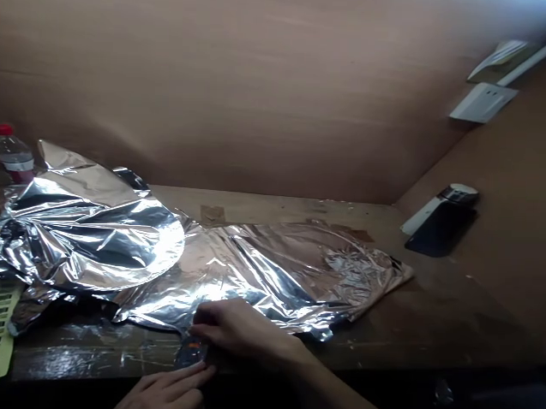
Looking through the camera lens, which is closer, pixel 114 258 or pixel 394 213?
pixel 114 258

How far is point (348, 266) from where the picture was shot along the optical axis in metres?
0.585

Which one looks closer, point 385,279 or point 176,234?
point 176,234

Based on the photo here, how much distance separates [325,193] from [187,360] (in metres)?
0.689

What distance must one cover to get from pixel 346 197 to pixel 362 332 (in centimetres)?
54.1

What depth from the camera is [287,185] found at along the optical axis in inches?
32.06

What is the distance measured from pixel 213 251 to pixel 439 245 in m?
0.566

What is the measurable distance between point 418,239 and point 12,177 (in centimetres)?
98.5

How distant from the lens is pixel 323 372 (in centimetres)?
28.7

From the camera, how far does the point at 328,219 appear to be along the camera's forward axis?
0.779 metres

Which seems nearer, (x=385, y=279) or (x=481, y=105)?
(x=385, y=279)

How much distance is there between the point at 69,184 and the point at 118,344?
1.241 ft

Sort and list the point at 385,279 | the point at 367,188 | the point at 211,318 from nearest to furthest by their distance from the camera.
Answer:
1. the point at 211,318
2. the point at 385,279
3. the point at 367,188

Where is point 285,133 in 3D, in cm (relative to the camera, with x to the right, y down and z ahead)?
(2.5, -22.3, 70.6)

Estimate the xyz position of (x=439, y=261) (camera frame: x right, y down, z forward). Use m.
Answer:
(0.403, 0.190, 0.717)

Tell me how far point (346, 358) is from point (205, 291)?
26.0cm

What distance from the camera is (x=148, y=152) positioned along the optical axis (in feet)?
2.102

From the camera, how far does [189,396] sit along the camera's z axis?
24.7cm

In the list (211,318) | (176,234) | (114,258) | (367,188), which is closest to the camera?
(211,318)

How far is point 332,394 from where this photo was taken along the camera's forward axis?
274 mm

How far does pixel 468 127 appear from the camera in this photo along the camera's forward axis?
0.770 metres

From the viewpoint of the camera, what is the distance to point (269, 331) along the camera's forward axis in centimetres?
31.5

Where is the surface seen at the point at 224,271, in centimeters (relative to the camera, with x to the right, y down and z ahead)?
(-9.1, 16.5, 47.6)
